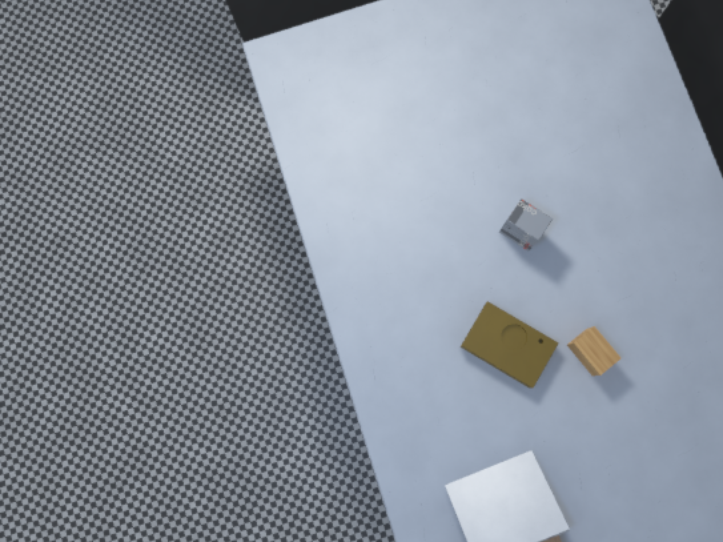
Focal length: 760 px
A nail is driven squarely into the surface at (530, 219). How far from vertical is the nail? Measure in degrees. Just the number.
0

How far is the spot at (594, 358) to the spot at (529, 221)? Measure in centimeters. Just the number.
19.3

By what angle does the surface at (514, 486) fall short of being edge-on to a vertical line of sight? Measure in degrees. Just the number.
66

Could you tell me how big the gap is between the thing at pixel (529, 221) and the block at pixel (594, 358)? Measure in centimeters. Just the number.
12.8

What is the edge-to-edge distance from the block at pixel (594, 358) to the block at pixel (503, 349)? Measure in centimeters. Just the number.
1.5

